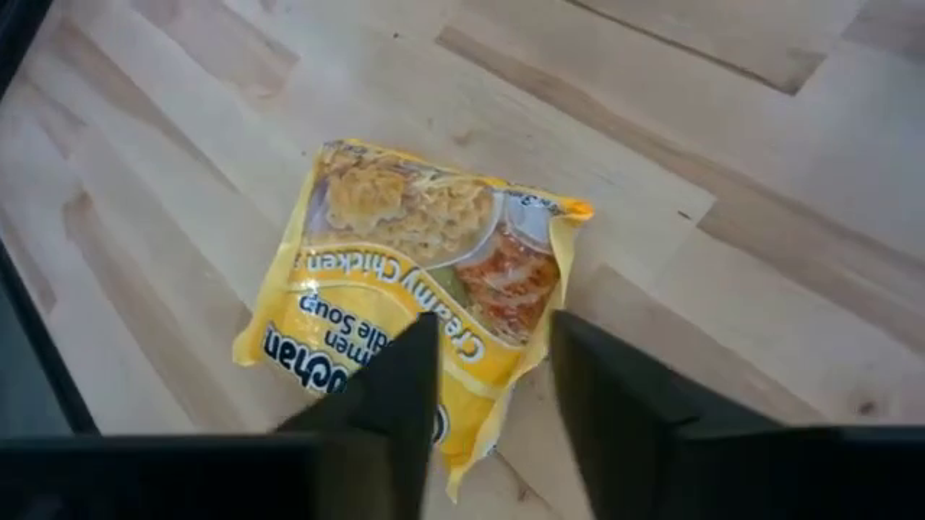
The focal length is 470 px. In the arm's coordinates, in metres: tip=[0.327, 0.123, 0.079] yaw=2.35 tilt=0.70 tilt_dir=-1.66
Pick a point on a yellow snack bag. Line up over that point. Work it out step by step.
Yellow snack bag: pixel (419, 237)
Spot straight below the gripper: (592, 334)
Gap right in the image ~ -0.054 m
Gap up in the image ~ 0.036 m
Image right, in the arm's axes = (cos(yaw), sin(yaw)) = (cos(2.35), sin(2.35)) = (-0.703, 0.711)
Image up, in the arm's axes = (-sin(yaw), cos(yaw)) = (-0.711, -0.703)
Move = gap right * image right + gap up * image up = -0.054 * (-0.703, 0.711) + 0.036 * (-0.711, -0.703) = (0.012, -0.064) m
Target = tip + move = (0.327, 0.123) + (0.012, -0.064) = (0.339, 0.059) m
Length of the move = sqrt(0.012**2 + (-0.064)**2) = 0.065 m
Lined up before moving (within 0.02 m)? 0.065 >= 0.02, so no
